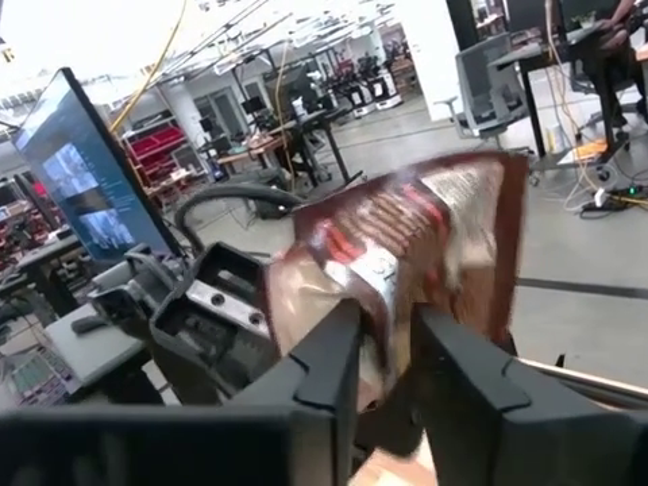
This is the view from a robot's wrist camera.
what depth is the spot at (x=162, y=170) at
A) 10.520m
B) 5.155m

B) 5.155m

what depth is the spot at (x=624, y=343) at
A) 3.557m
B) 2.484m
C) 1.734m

C) 1.734m

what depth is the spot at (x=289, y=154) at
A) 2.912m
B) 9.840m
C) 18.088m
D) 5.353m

D) 5.353m

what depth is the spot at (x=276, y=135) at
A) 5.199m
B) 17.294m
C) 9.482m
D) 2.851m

A) 5.199m

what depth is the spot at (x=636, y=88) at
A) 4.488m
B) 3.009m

B) 3.009m

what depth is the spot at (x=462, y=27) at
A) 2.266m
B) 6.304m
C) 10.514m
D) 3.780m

D) 3.780m

